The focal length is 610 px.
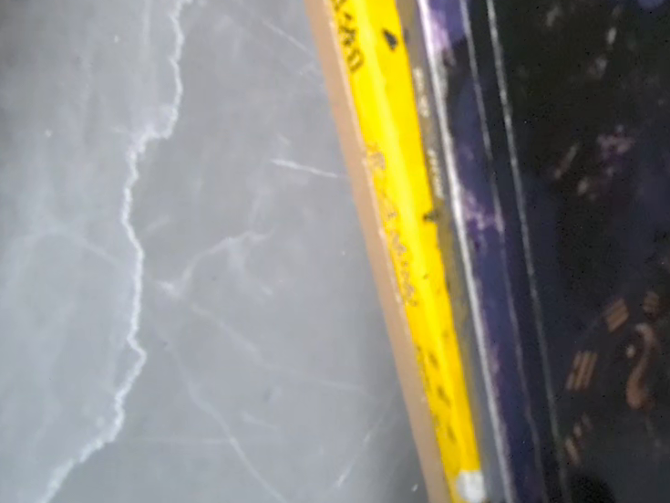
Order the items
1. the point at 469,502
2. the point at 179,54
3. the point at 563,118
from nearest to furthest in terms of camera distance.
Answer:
the point at 563,118 < the point at 469,502 < the point at 179,54

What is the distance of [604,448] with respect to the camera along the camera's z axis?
0.086m

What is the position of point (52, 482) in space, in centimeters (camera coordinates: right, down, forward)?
(-4.4, 3.6, 13.1)

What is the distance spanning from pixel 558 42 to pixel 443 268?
3.3cm

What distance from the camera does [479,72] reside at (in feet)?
0.234

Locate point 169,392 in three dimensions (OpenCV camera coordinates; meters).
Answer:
(-0.027, 0.024, 0.134)

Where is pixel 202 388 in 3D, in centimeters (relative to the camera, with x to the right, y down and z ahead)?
(-2.2, 2.4, 13.5)

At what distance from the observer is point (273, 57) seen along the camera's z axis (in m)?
0.128

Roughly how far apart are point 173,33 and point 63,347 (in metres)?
0.054

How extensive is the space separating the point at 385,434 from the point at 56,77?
0.090 m

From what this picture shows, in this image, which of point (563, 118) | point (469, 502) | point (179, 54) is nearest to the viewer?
point (563, 118)

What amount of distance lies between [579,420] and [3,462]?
0.315 feet

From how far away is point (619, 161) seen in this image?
77 mm

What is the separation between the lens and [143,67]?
12.3 cm

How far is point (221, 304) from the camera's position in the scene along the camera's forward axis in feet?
0.437

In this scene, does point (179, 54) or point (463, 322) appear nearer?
point (463, 322)

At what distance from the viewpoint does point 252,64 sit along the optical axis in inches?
5.00

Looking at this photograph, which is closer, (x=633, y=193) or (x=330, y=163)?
(x=633, y=193)

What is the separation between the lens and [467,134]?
73mm

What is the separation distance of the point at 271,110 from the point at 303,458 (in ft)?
0.223

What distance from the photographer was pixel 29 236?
124 millimetres

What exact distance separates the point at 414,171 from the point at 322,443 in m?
0.077

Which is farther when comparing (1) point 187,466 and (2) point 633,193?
(1) point 187,466
